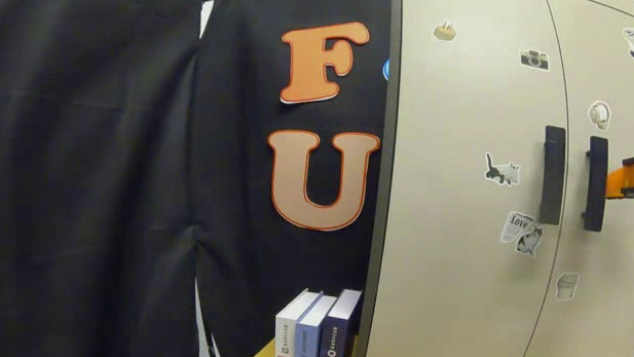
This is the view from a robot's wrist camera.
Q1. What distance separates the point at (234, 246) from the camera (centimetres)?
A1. 103.9 cm

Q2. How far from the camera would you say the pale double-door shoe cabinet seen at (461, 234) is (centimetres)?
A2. 41.2 cm

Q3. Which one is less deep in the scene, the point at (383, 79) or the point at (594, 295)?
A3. The point at (594, 295)

